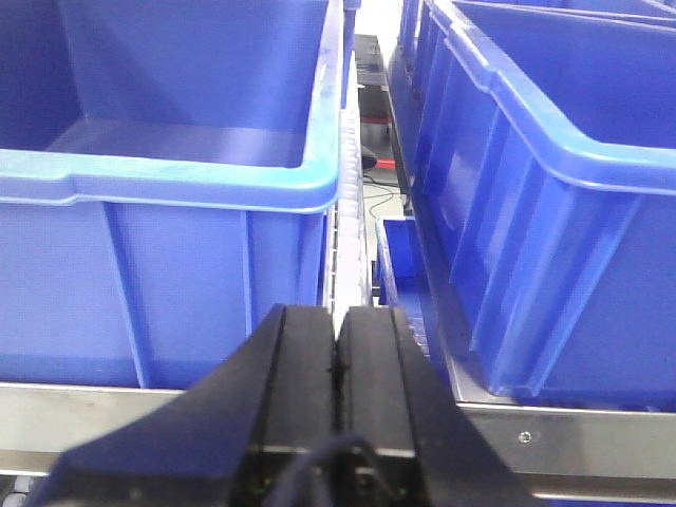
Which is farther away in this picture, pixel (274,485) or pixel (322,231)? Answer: pixel (322,231)
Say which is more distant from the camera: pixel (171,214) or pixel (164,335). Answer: pixel (164,335)
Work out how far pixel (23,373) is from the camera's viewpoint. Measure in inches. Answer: ~12.6 inches
